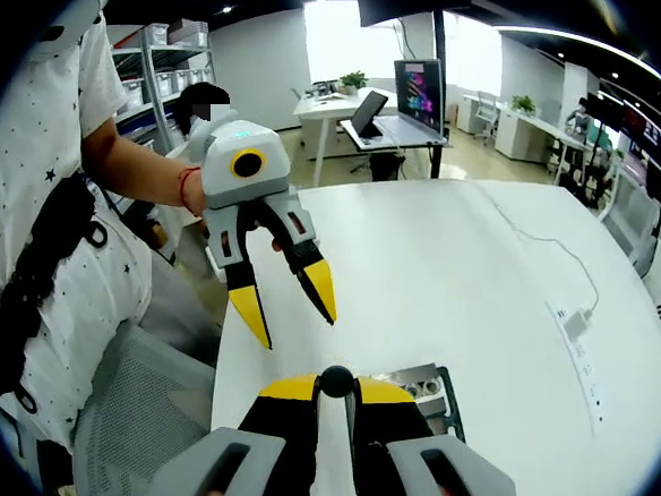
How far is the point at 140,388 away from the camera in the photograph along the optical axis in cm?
19.3

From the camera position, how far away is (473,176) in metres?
2.147

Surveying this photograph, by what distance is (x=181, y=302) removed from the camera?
0.330 metres

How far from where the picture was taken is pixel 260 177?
0.628 ft

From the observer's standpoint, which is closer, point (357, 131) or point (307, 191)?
point (307, 191)

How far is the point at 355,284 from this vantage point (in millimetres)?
388

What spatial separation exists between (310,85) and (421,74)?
3784mm

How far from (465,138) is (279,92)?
3.245 m

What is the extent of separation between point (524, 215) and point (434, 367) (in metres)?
0.532

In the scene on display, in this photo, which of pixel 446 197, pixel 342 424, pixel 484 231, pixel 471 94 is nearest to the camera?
pixel 342 424

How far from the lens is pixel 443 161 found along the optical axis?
242.8cm

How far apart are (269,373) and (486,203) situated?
2.055 feet

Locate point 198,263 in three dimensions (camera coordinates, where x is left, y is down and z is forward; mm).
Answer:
(540, 57, 880)

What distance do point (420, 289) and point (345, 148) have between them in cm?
292.2

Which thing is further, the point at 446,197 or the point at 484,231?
the point at 446,197

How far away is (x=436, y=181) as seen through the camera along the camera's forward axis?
62.3 centimetres

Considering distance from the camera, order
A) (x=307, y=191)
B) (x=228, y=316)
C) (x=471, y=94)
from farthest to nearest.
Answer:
1. (x=471, y=94)
2. (x=307, y=191)
3. (x=228, y=316)

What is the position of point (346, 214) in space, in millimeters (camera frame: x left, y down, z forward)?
(-37, -75, 537)

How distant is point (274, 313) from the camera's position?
1.185 feet

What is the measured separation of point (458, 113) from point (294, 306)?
4491mm

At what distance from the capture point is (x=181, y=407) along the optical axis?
230 millimetres

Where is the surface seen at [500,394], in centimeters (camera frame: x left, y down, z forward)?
(-23.2, 19.3, 21.8)

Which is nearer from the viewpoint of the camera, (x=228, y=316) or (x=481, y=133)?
(x=228, y=316)
